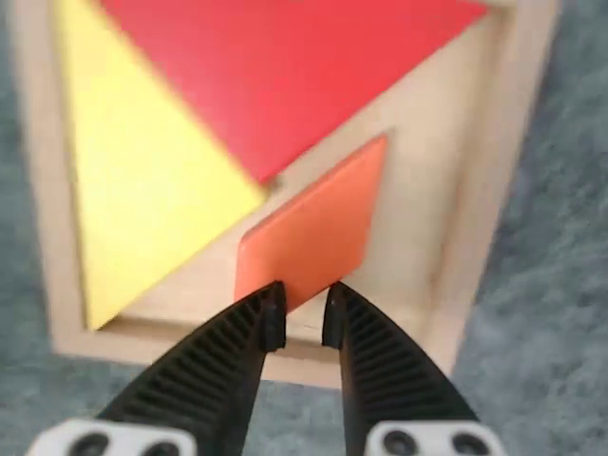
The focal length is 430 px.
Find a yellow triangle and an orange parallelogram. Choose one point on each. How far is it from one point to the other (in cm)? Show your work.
Yellow triangle: at (142, 180), depth ≈ 11.5 cm
Orange parallelogram: at (313, 229), depth ≈ 11.7 cm
Offset across the image ≈ 4.8 cm
Depth offset = 11.7 − 11.5 = 0.2 cm
Total distance = √(offset across the image² + depth offset²) = √(4.8² + 0.2²) = 4.8 cm
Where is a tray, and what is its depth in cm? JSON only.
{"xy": [495, 190], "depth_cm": 11.9}
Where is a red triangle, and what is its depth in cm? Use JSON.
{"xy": [285, 67], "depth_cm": 10.2}
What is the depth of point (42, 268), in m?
0.13
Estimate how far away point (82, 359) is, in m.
0.14
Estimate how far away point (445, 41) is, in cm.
10.1
